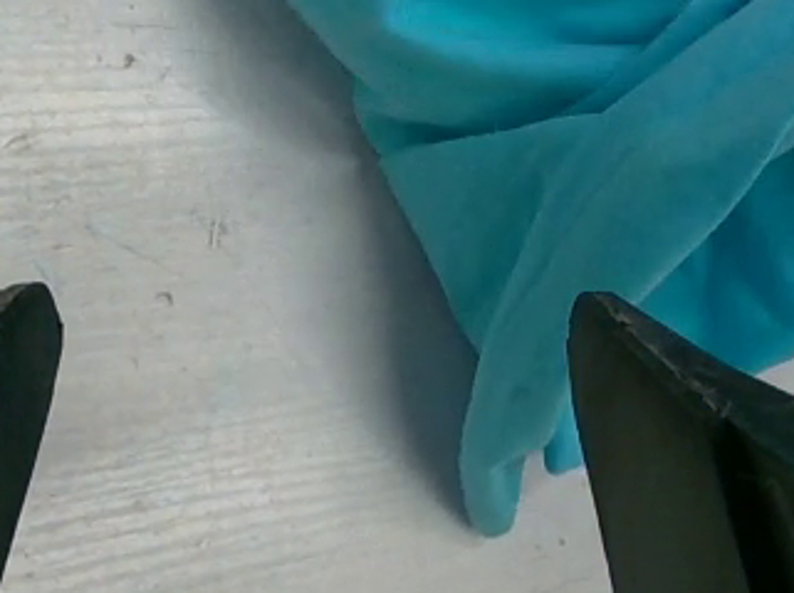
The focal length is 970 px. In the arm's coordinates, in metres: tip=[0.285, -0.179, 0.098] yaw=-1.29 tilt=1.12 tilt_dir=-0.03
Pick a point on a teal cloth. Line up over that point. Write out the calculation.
Teal cloth: at (721, 112)
Spot straight below the gripper: (121, 319)
Offset right in the image ≈ 0.083 m
Offset up in the image ≈ 0.040 m
Image right, in the arm's axes = (cos(yaw), sin(yaw)) = (cos(-1.29), sin(-1.29)) = (0.277, -0.961)
Image up, in the arm's axes = (-sin(yaw), cos(yaw)) = (0.961, 0.277)
Move = offset right × image right + offset up × image up = 0.083 × (0.277, -0.961) + 0.040 × (0.961, 0.277) = (0.061, -0.069) m
Target = tip + move = (0.285, -0.179) + (0.061, -0.069) = (0.346, -0.248) m
Distance to move = √(0.061² + (-0.069)²) = 0.092 m
Lined up before moving (within 0.02 m)? 0.092 ≥ 0.02, so no
